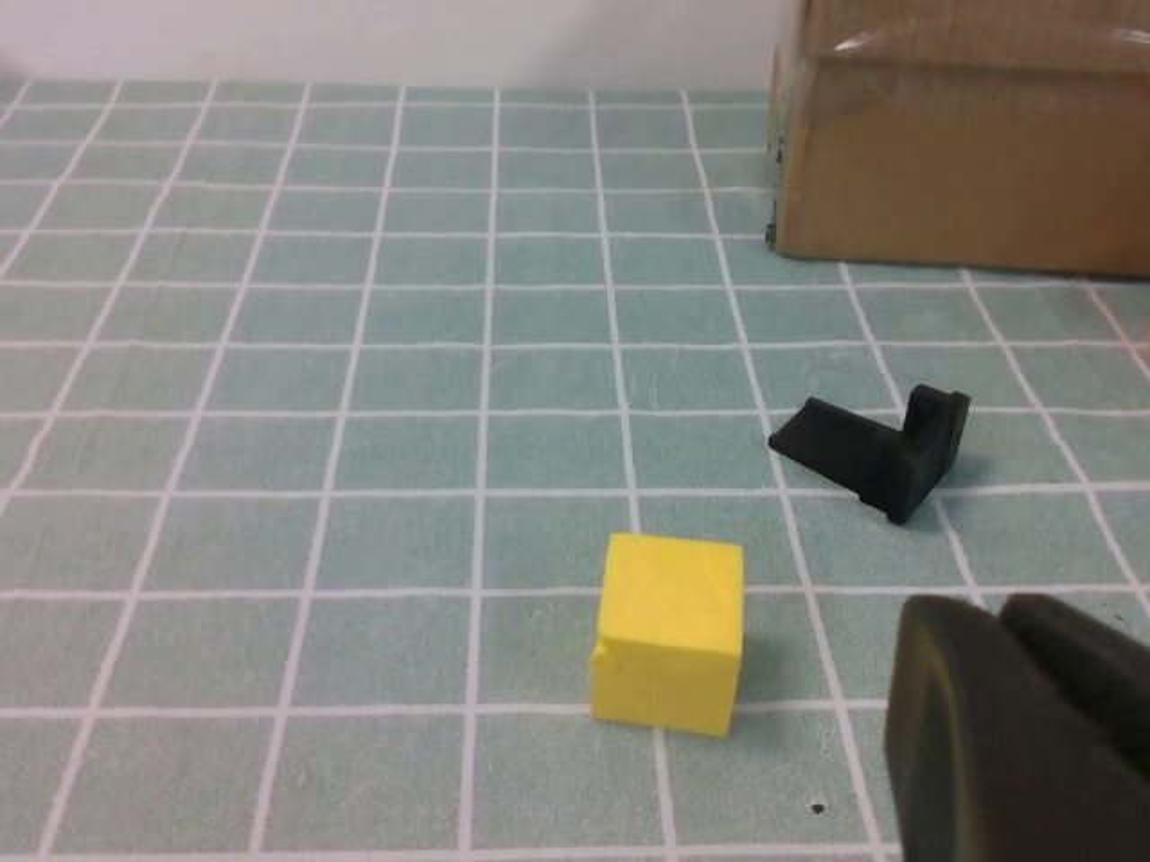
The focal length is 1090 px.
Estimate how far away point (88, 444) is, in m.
0.360
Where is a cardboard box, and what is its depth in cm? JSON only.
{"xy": [960, 133], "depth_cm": 40.3}
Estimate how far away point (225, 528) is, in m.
0.332
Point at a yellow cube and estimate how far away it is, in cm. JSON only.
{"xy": [669, 647], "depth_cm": 25.6}
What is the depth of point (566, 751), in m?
0.273
